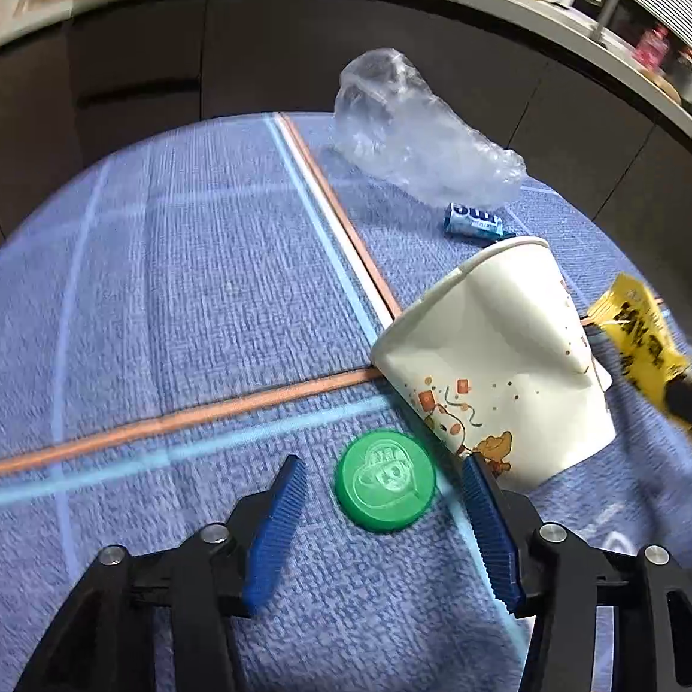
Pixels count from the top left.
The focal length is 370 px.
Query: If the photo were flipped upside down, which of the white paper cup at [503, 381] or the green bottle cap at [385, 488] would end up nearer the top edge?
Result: the green bottle cap
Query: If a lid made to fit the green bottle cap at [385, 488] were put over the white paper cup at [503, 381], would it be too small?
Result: yes
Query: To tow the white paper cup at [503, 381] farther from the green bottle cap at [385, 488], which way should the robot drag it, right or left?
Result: right
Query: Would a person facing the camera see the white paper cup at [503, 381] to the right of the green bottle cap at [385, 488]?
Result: no
